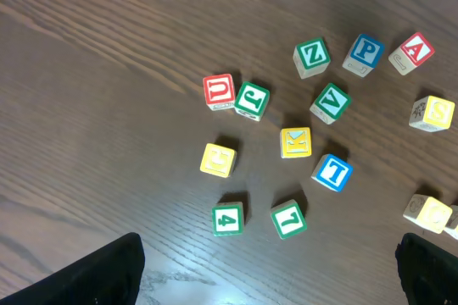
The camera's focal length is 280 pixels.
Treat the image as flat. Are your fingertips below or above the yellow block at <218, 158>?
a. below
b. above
a. below
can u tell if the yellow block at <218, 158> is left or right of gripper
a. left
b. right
a. left
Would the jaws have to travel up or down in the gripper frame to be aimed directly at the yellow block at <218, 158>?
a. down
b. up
a. down
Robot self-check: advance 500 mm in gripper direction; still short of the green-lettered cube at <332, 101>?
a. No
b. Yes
a. No
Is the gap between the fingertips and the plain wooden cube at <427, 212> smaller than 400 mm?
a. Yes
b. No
a. Yes
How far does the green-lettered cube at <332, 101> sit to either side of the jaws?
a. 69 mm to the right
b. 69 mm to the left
a. 69 mm to the right
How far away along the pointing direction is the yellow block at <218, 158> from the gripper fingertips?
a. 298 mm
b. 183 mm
b. 183 mm
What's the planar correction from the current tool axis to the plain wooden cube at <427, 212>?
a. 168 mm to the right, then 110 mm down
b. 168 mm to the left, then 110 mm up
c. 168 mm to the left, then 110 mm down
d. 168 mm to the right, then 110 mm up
a. 168 mm to the right, then 110 mm down
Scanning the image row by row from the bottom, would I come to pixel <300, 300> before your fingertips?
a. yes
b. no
a. yes
